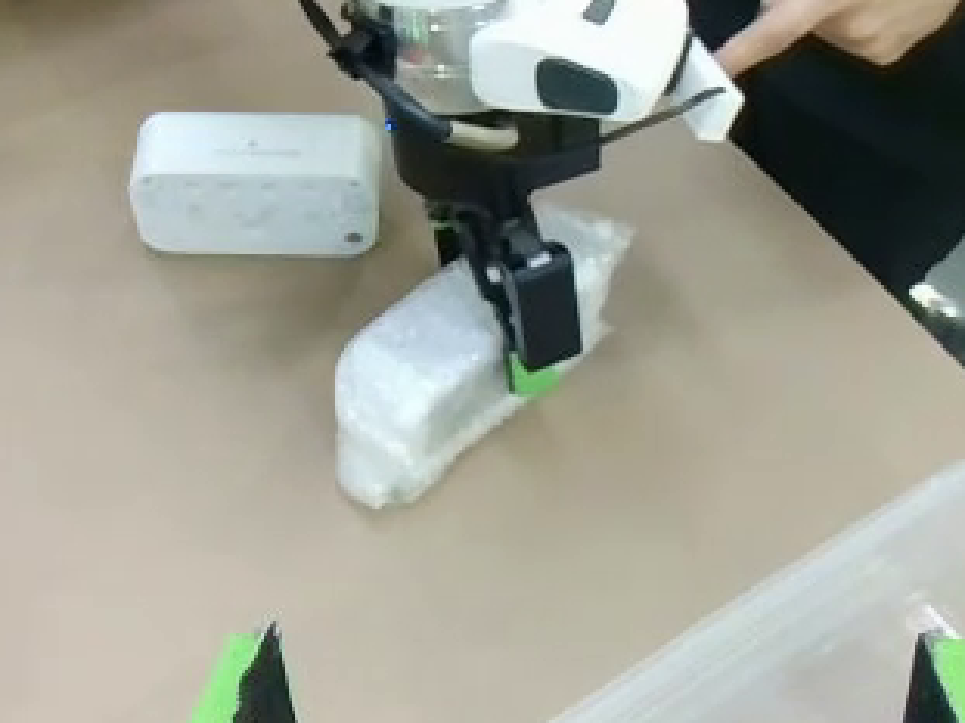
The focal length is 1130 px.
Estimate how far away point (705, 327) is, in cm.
63.8
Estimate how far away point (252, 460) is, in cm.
55.1
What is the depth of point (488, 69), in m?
0.40
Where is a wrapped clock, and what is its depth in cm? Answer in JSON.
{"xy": [445, 380], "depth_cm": 50.1}
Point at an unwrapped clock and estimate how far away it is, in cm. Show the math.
Pixel: (259, 181)
Edges: (128, 184), (380, 184)
Size in pixels = 380 - 128 = 252 px
Real size ~ 13.6 cm
Depth = focal length * real size / size in pixels = 1130 * 13.6 / 252 = 61.0 cm
